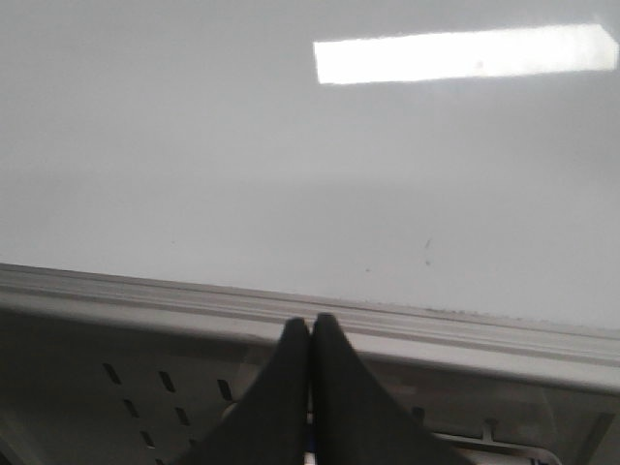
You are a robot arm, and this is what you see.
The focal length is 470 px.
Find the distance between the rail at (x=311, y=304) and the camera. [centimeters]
The depth is 19.4 cm.
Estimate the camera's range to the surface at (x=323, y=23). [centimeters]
19.5 cm or so.
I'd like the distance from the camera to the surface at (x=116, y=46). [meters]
Close to 0.210 m.
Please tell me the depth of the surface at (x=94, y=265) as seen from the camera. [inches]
Its depth is about 8.2 in.
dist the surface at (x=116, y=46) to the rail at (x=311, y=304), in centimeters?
That's roughly 14.1 cm.
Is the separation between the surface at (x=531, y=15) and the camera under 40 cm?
Yep.
